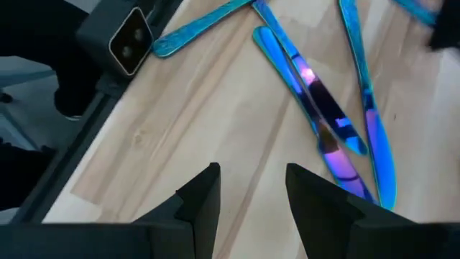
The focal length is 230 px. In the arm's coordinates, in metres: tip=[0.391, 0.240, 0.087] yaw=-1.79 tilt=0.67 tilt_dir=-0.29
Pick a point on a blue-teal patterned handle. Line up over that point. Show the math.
Blue-teal patterned handle: pixel (171, 42)
Spot straight below the gripper: (237, 185)
Error right in the picture ≈ -0.063 m
Error up in the picture ≈ 0.130 m
Picture right, in the arm's axes = (cos(yaw), sin(yaw)) = (cos(-1.79), sin(-1.79)) = (-0.217, -0.976)
Picture up, in the arm's axes = (-sin(yaw), cos(yaw)) = (0.976, -0.217)
Move = error right × picture right + error up × picture up = -0.063 × (-0.217, -0.976) + 0.130 × (0.976, -0.217) = (0.141, 0.033) m
Target = tip + move = (0.391, 0.240) + (0.141, 0.033) = (0.532, 0.273) m
Distance to move = √(0.141² + 0.033²) = 0.145 m
Lined up before the move (within 0.02 m)? 0.145 ≥ 0.02, so no
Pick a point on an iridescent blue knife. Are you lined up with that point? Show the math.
Iridescent blue knife: pixel (339, 122)
Spot straight below the gripper: (237, 185)
Error right in the picture ≈ 0.095 m
Error up in the picture ≈ 0.058 m
Picture right, in the arm's axes = (cos(yaw), sin(yaw)) = (cos(-1.79), sin(-1.79)) = (-0.217, -0.976)
Picture up, in the arm's axes = (-sin(yaw), cos(yaw)) = (0.976, -0.217)
Move = error right × picture right + error up × picture up = 0.095 × (-0.217, -0.976) + 0.058 × (0.976, -0.217) = (0.036, -0.105) m
Target = tip + move = (0.391, 0.240) + (0.036, -0.105) = (0.427, 0.135) m
Distance to move = √(0.036² + (-0.105)²) = 0.111 m
Lined up (within 0.02 m)? 0.111 ≥ 0.02, so no
